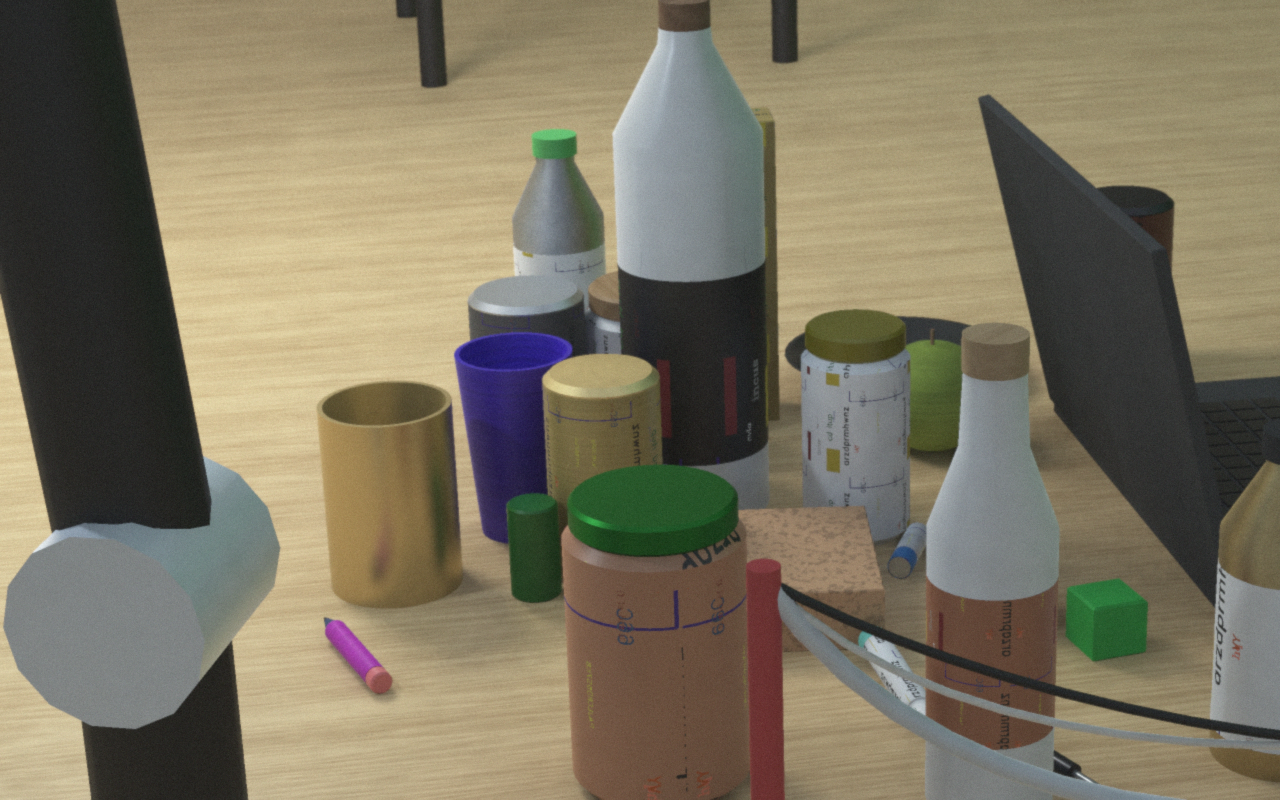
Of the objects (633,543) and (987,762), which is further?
(633,543)

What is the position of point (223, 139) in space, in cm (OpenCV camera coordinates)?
(-40.9, -25.6, 243.6)

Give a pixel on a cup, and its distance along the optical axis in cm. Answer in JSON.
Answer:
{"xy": [506, 418], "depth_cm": 144.0}

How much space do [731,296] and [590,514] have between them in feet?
1.11

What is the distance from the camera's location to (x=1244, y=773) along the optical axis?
3.886 feet

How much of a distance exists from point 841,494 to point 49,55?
63.9cm

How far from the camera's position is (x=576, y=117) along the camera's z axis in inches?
97.27

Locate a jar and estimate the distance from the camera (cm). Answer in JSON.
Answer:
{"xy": [657, 634], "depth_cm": 113.3}

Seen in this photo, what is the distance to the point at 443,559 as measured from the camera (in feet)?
4.60

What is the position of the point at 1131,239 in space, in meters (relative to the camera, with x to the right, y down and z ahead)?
(0.255, -0.083, 1.285)

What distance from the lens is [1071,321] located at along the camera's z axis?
1503 millimetres

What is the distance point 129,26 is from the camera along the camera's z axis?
2.98 m

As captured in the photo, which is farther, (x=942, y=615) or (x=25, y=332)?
(x=942, y=615)

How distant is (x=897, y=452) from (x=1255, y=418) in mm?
292

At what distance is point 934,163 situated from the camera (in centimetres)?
225.9

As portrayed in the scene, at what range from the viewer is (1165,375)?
4.279 feet

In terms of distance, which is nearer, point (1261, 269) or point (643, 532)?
point (643, 532)

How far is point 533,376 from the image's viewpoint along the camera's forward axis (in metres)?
1.43

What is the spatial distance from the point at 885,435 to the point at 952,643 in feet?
1.03
